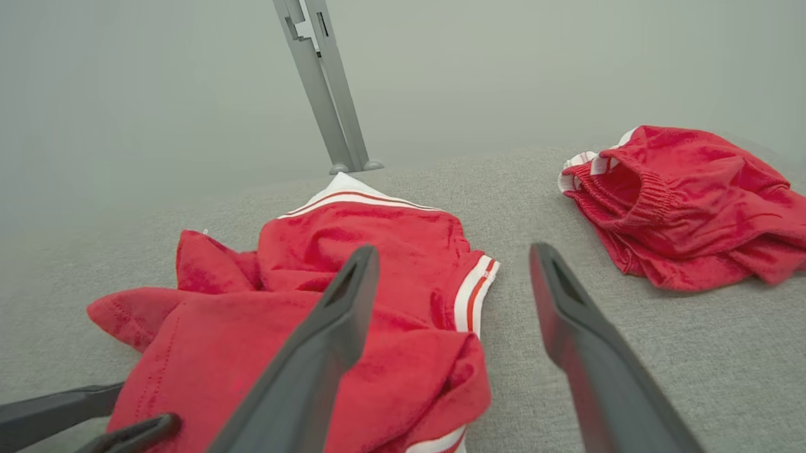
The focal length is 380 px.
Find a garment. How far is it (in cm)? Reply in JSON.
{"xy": [695, 212], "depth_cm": 22.6}
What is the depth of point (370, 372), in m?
0.155
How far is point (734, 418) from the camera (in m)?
0.177
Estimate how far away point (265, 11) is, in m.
0.589
